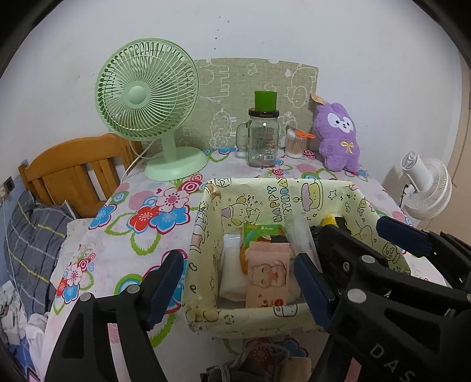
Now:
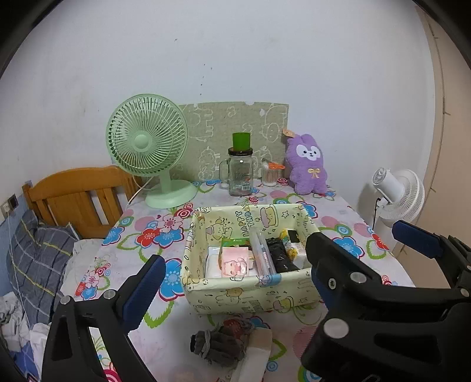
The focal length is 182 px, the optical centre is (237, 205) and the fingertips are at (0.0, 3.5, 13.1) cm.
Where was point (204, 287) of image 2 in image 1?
[226, 328]
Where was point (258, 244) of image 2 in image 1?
[302, 238]
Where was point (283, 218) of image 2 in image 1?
[329, 200]
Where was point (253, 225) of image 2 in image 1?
[290, 208]
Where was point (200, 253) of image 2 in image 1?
[213, 250]
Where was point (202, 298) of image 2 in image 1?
[221, 334]
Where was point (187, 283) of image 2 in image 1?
[195, 321]
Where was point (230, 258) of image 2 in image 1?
[262, 260]
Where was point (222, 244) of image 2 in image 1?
[245, 233]
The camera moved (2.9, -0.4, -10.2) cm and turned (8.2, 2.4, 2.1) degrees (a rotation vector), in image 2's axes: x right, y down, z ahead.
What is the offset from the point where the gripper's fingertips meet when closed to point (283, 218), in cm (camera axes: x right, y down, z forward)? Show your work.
Same point in image 1: (329, 200)
Lens distortion: too large to triangulate
Depth by eye: about 32.5 cm
Right of the camera: about 8.5 cm
Down from the camera: about 2.4 cm
From the fingertips = (right, down, depth) - fingertips = (8.5, 2.4, 32.5) - (0.0, 3.5, 13.1) = (8.5, -1.1, 19.4) cm
Between the fingers? no
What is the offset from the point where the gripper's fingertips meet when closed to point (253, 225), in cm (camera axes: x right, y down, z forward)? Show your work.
Same point in image 1: (290, 208)
Lens distortion: small
With the camera's turn undone = (290, 208) rotated by (-8.2, -2.4, -2.1) degrees = (283, 232)
Parallax in x = 283 - 253 = 30 px
Pixels from centre = 283 - 237 = 46 px
Depth = (focal length * move right - pixels from centre * move ahead) / parallax = (182 * 2.9 - 46 * (-10.2)) / 30 = (527.8 - (-469.2)) / 30 = 997 / 30 = 33.2 cm
Right of the camera = (x - centre x) * depth / focal length = (253 - 237) * 33.2 / 182 = 2.9 cm
Down from the camera = (y - centre y) * depth / focal length = (225 - 205) * 33.2 / 182 = 3.6 cm
From the fingertips = (right, down, depth) - fingertips = (2.9, 3.6, 33.2) - (0.0, 3.5, 13.1) = (2.9, 0.1, 20.1) cm
Between the fingers? no
